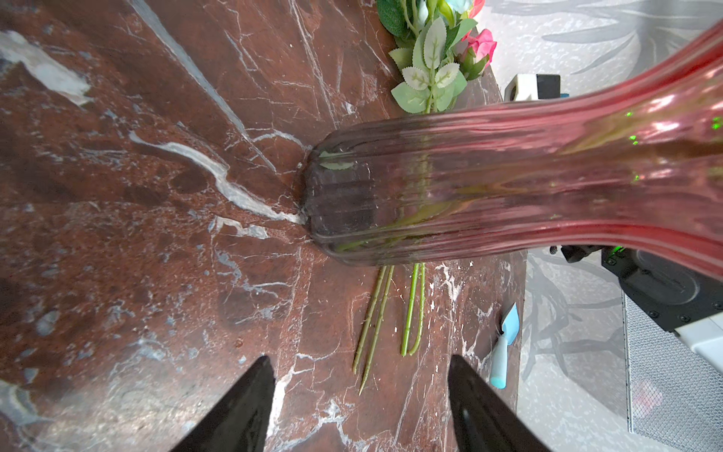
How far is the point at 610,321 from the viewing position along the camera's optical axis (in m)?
0.641

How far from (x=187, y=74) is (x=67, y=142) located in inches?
2.53

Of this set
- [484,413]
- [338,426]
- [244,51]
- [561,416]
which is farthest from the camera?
[561,416]

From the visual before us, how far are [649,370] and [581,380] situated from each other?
157mm

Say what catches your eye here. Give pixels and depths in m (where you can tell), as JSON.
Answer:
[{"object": "blue scoop", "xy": [505, 343], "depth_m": 0.518}, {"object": "dark red ribbed glass vase", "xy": [469, 187]}]

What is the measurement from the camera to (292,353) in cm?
18.9

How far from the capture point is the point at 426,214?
0.131 metres

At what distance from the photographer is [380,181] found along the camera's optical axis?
141 millimetres

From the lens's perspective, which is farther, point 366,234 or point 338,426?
point 338,426

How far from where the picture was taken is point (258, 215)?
17.2 centimetres

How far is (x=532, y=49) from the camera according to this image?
1.725 feet

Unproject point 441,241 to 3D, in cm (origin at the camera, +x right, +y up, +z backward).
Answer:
(4.3, -0.8, -13.5)

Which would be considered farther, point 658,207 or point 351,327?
point 351,327

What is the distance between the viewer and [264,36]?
0.177 m

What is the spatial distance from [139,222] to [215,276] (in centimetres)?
4.6

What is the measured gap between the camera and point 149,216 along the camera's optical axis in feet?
0.431

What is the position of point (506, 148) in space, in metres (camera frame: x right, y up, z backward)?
(0.061, 0.030, -0.106)

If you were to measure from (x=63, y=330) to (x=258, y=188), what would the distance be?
0.109 m
